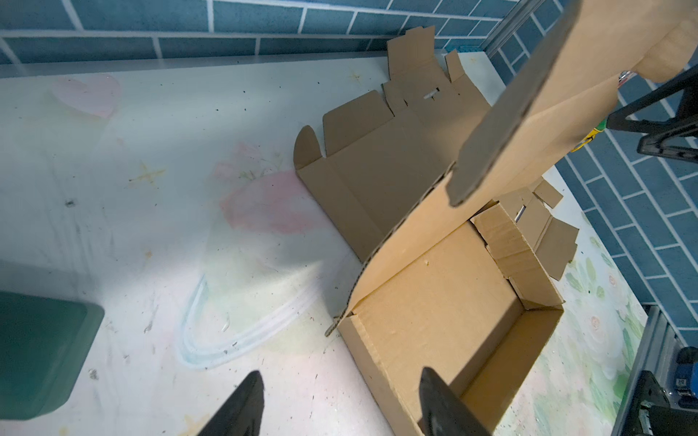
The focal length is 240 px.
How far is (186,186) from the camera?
25.2 cm

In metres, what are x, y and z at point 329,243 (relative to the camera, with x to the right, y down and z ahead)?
(-0.012, 0.006, 0.295)

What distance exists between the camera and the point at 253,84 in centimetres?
32.0

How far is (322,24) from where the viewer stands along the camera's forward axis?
37.3cm

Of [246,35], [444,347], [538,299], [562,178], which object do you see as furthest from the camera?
[562,178]

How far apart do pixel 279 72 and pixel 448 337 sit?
16.04 inches

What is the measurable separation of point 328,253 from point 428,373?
20.9cm

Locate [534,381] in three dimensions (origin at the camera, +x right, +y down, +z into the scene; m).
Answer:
(0.289, 0.197, 0.361)

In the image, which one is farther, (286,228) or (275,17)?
(275,17)

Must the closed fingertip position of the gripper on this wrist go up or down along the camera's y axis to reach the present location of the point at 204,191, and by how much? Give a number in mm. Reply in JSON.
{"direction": "up", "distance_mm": 97}

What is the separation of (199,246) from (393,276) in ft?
0.73

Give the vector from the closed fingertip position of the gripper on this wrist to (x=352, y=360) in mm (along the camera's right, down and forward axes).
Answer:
(15, 73, 171)

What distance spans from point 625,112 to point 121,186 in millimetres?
535

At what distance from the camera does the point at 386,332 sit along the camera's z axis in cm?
28.8

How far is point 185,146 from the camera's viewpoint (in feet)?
0.86

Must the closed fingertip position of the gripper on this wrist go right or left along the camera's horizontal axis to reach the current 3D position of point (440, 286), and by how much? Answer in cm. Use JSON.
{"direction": "right", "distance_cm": 14.2}

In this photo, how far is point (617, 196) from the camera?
582 mm

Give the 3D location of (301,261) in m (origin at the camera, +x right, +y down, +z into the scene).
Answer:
(-0.042, 0.025, 0.275)

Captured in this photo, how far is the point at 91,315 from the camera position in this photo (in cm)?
18.1

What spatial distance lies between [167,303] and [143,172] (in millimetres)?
123

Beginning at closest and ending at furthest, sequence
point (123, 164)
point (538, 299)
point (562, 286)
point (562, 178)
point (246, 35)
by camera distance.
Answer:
1. point (123, 164)
2. point (246, 35)
3. point (538, 299)
4. point (562, 286)
5. point (562, 178)

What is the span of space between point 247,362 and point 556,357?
1.554 ft

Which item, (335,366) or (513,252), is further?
(513,252)

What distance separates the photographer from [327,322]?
10.49 inches

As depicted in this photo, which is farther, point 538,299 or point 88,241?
point 538,299

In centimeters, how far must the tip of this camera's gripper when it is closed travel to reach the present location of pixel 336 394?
18.3

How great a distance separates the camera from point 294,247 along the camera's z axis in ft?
0.91
